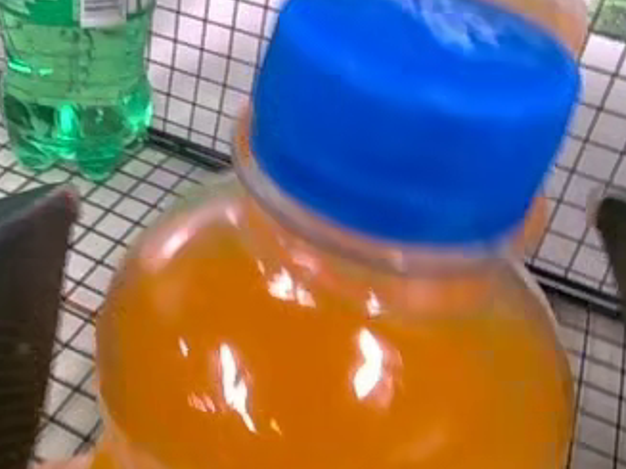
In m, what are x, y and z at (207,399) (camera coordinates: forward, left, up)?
(0.078, 0.011, -0.017)

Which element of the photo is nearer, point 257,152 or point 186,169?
point 257,152

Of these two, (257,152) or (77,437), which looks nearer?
(257,152)

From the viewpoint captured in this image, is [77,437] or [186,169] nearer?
[77,437]

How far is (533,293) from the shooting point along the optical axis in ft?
0.30

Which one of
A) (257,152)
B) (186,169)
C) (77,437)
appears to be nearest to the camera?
(257,152)

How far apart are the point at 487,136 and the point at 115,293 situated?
5.0 centimetres

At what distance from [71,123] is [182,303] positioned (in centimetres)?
22.9

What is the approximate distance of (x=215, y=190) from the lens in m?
0.09

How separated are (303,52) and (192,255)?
30 millimetres

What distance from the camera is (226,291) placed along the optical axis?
0.08m

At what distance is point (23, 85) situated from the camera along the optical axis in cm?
26.3

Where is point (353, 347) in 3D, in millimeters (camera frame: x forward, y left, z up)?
(77, -4, -11)

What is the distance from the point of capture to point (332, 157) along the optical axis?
0.07 metres

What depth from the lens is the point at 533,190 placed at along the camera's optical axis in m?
0.07

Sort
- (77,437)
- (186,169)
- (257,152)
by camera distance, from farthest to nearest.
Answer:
1. (186,169)
2. (77,437)
3. (257,152)

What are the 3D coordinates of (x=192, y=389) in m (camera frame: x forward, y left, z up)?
(0.079, 0.012, -0.016)

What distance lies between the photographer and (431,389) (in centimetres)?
7.9

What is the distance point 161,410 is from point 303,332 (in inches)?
0.70

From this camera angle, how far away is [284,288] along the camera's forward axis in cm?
7.8

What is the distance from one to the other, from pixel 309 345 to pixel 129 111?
0.26 metres

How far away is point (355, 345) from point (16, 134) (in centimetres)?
24.8

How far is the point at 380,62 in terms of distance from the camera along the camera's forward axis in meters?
0.06
